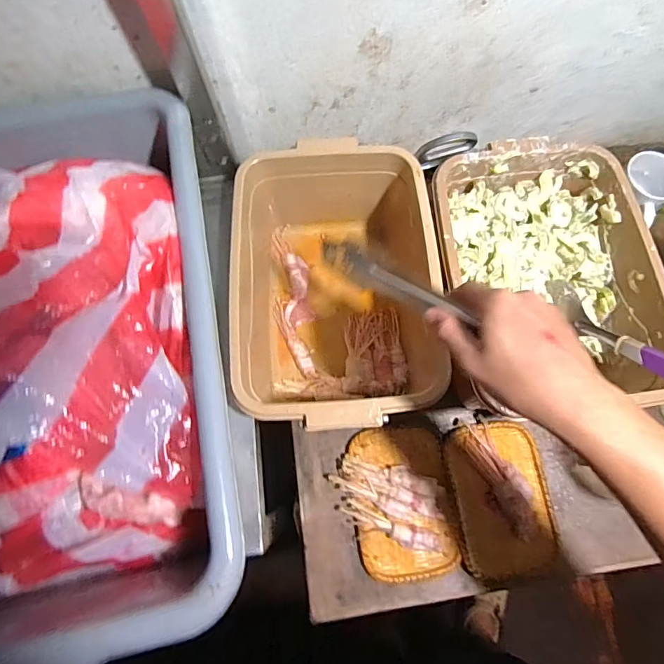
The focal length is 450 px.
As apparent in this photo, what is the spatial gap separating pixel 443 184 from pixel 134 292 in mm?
369

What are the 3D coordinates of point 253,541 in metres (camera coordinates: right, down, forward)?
(-0.080, 0.211, 0.493)

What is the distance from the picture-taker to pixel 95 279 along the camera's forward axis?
0.405 meters

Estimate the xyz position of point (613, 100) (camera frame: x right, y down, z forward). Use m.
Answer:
(0.424, -0.350, 0.619)

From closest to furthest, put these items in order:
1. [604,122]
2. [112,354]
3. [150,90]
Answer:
[112,354] → [150,90] → [604,122]

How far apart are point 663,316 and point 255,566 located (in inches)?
39.74

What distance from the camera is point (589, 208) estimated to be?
0.574 meters

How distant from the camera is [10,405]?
1.098 feet

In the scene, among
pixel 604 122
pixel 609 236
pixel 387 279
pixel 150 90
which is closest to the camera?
pixel 387 279

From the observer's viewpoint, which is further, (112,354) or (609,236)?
(609,236)

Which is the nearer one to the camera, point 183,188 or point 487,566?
point 183,188

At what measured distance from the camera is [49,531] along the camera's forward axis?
1.516 ft

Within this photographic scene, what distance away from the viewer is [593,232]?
58.6 cm

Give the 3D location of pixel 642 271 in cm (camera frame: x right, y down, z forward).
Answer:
(37.4, -7.6, 51.8)

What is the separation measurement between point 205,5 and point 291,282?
0.377m

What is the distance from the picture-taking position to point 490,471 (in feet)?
2.021

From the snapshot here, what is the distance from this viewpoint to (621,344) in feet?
1.645

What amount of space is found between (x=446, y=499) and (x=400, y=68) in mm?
562

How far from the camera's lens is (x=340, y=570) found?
2.028 feet

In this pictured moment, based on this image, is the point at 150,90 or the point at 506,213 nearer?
the point at 150,90

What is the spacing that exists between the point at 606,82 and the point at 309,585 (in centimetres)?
79.7

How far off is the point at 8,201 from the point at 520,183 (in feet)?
1.946

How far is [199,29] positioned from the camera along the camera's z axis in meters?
0.433
